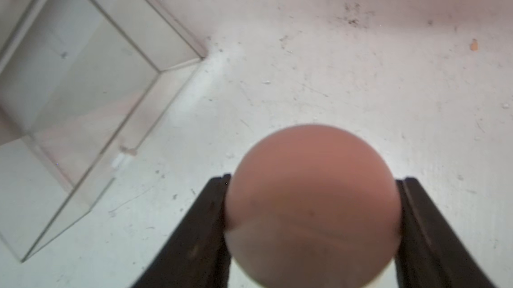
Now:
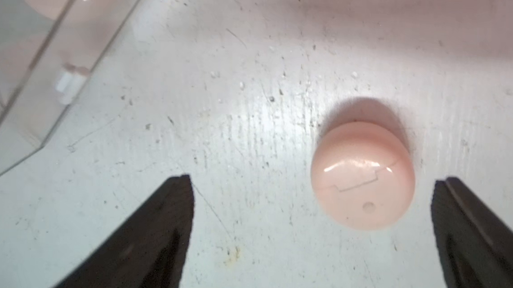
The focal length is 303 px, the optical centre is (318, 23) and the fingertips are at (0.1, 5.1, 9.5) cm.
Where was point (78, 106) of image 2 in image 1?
[121, 178]
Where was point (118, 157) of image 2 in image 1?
[148, 222]
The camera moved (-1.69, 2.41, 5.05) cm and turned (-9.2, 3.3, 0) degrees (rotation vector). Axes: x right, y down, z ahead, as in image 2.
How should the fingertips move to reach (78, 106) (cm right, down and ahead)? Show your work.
Match in image 1: (121, 178)
Lens distortion: small
Corrected for the turn = (121, 178) rotated by (9.2, -3.3, 0) degrees = (109, 125)
Disparity in x = 109 - 78 = 31 px
Pixels from centre = 109 - 318 = -209 px
Depth = (focal length · move right - pixels from centre · move ahead) / disparity = (303 · (-1.69) - (-209) · 5.05) / 31 = (-512.07 - (-1055.45)) / 31 = 543.38 / 31 = 17.5 cm
Right of the camera ≈ -13.9 cm
Down from the camera ≈ 4.4 cm
From the fingertips = (right, down, depth) - fingertips = (-13.9, 4.4, 17.5) - (0.1, 5.1, 9.5) = (-14.0, -0.7, 8.0) cm
Is that point where the fingertips would close? no
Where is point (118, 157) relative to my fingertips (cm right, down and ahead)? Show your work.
Match in image 1: (148, 222)
Lens distortion: small
Corrected for the turn = (148, 222) rotated by (9.2, -3.3, 0) degrees = (140, 164)
Disparity in x = 140 - 118 = 22 px
Pixels from centre = 140 - 318 = -178 px
Depth = (focal length · move right - pixels from centre · move ahead) / disparity = (303 · (-1.69) - (-178) · 5.05) / 22 = (-512.07 - (-898.9)) / 22 = 386.83 / 22 = 17.6 cm
Right of the camera ≈ -11.7 cm
Down from the camera ≈ 7.3 cm
From the fingertips = (right, down, depth) - fingertips = (-11.7, 7.3, 17.6) - (0.1, 5.1, 9.5) = (-11.8, 2.2, 8.1) cm
Is that point where the fingertips would close? no
